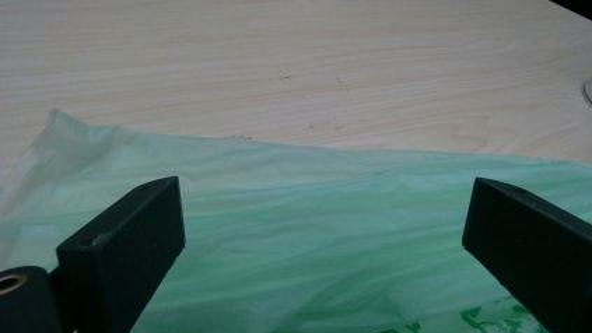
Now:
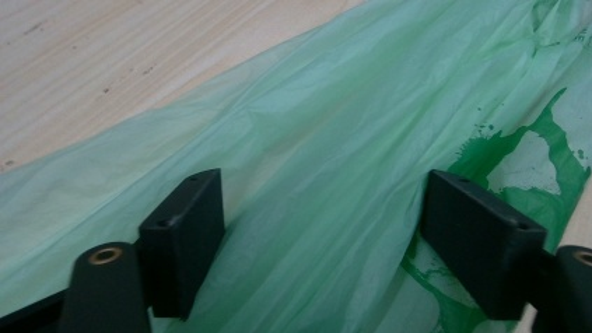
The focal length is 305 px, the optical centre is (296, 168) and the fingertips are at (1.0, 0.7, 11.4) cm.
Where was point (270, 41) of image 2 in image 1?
[418, 147]
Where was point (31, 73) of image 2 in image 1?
[276, 99]
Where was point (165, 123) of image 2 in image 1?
[340, 160]
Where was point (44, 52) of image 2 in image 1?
[286, 91]
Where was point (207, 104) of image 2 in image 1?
[368, 162]
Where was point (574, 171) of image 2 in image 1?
out of view
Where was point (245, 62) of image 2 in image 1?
[400, 151]
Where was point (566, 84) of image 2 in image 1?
out of view
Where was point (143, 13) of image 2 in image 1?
[346, 96]
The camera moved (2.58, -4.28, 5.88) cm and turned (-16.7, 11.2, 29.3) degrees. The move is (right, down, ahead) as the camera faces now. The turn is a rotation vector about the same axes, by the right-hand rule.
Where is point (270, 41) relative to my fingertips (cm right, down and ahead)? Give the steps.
Match in image 1: (418, 147)
Lens distortion: small
Corrected for the turn = (418, 147) rotated by (16.7, -11.2, -29.3) degrees = (314, 14)
Parallax in x = 314 - 270 = 44 px
Pixels from centre = 314 - 296 = 18 px
Depth = (focal length * move right - pixels from centre * move ahead) / parallax = (305 * 2.58 - 18 * 5.88) / 44 = (786.9 - 105.84) / 44 = 681.06 / 44 = 15.5 cm
Right of the camera = (x - centre x) * depth / focal length = (270 - 296) * 15.5 / 305 = -1.3 cm
Down from the camera = (y - centre y) * depth / focal length = (41 - 168) * 15.5 / 305 = -6.5 cm
Offset = (right, down, depth) - fingertips = (-1.3, -6.5, 15.5) - (1.0, 0.7, 11.4) = (-2.3, -7.2, 4.1) cm
If I closed now, would that point be between the fingertips? no
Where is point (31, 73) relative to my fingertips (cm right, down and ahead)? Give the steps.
Match in image 1: (276, 99)
Lens distortion: small
Corrected for the turn = (276, 99) rotated by (16.7, -11.2, -29.3) degrees = (149, 33)
Parallax in x = 149 - 31 = 118 px
Pixels from centre = 149 - 296 = -147 px
Depth = (focal length * move right - pixels from centre * move ahead) / parallax = (305 * 2.58 - (-147) * 5.88) / 118 = (786.9 - (-864.36)) / 118 = 1651.26 / 118 = 14.0 cm
Right of the camera = (x - centre x) * depth / focal length = (31 - 296) * 14.0 / 305 = -12.2 cm
Down from the camera = (y - centre y) * depth / focal length = (73 - 168) * 14.0 / 305 = -4.4 cm
Offset = (right, down, depth) - fingertips = (-12.2, -4.4, 14.0) - (1.0, 0.7, 11.4) = (-13.2, -5.1, 2.6) cm
If I closed now, would that point be between the fingertips? no
